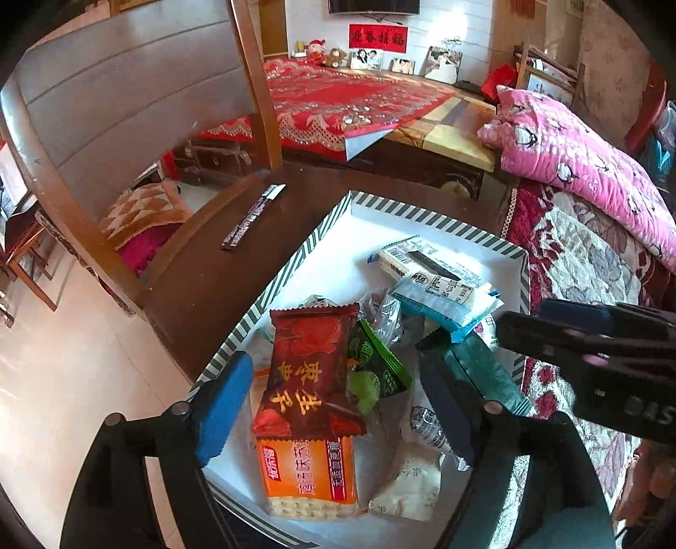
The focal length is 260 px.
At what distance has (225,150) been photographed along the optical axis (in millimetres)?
850

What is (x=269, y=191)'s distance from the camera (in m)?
0.36

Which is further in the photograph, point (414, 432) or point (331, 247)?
point (331, 247)

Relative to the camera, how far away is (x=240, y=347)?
0.666 ft

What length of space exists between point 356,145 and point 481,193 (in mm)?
309

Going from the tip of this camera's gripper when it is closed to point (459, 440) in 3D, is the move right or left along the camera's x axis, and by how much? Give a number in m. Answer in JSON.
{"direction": "right", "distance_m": 0.040}

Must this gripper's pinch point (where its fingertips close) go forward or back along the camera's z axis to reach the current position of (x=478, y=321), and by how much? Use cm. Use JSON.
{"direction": "forward", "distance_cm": 2.2}

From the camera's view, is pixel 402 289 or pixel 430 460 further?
pixel 402 289

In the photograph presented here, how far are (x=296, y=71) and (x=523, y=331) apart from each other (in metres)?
1.55

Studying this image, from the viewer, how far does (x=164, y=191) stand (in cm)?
69.9

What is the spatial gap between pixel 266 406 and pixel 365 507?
0.405ft

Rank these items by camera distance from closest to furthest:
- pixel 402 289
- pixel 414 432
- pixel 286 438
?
1. pixel 286 438
2. pixel 414 432
3. pixel 402 289

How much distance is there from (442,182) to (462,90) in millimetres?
1341

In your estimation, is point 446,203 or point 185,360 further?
point 446,203

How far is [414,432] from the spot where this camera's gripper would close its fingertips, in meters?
0.07

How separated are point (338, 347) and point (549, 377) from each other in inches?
9.82

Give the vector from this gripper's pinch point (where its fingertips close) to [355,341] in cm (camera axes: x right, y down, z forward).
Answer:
(1.2, 0.1, 3.1)

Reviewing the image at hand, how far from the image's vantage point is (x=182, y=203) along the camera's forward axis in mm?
684

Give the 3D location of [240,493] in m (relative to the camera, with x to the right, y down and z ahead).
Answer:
(-0.073, 0.159, 0.139)

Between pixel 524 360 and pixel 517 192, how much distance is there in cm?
34.2

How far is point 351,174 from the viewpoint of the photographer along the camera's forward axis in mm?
396

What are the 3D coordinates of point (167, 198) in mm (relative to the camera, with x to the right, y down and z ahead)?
(-540, -274, 668)

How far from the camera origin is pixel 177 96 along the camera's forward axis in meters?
0.22

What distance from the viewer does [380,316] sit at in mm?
174

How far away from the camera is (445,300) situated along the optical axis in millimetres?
163

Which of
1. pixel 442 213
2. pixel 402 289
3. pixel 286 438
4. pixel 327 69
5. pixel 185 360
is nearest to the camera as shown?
pixel 286 438

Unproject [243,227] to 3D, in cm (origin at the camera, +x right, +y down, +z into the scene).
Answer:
(-12.0, -7.3, 31.4)
